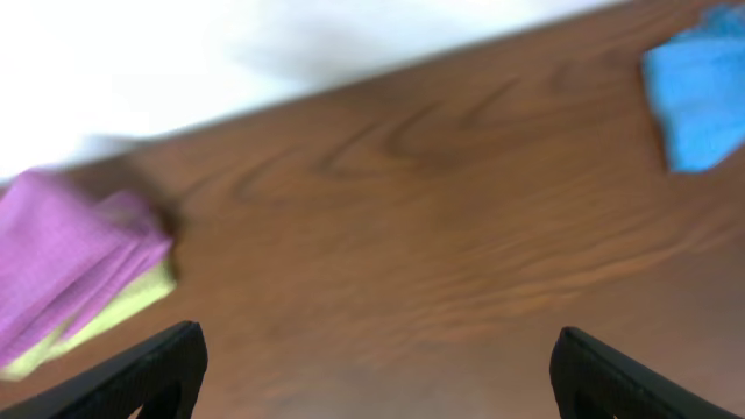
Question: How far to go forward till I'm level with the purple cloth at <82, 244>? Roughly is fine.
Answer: 0.23 m

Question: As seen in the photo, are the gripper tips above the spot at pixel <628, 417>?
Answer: yes

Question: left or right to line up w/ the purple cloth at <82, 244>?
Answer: left

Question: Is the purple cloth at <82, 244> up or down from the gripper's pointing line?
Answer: down

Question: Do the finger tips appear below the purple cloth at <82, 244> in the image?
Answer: yes

